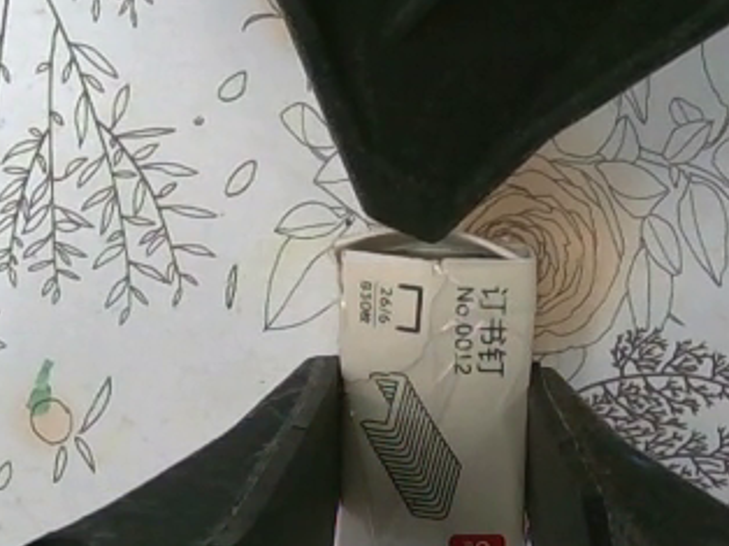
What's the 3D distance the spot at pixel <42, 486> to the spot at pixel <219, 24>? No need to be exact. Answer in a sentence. That's roughly 9 cm.
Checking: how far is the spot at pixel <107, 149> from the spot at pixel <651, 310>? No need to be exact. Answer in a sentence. It's about 10 cm.
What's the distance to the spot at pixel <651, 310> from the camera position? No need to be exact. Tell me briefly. 15 cm from the camera.
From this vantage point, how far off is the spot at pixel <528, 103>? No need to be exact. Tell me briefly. Maybe 10 cm.
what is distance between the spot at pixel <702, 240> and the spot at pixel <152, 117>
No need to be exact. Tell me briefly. Around 10 cm.
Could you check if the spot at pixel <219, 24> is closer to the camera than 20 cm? Yes.
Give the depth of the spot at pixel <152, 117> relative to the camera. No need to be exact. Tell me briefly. About 16 cm.
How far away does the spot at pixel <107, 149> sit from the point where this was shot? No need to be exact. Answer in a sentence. The spot at pixel <107, 149> sits about 16 cm away.
